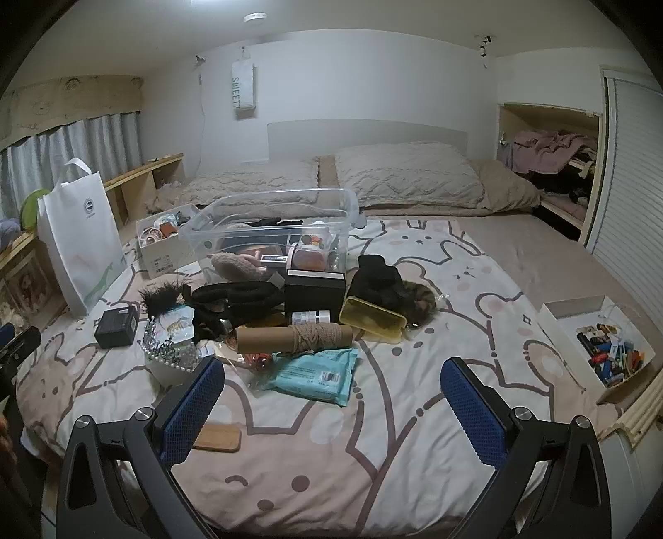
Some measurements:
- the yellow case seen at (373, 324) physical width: 0.055m
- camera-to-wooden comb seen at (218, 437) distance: 0.296m
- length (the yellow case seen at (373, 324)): 0.128m
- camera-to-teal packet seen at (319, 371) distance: 0.383m
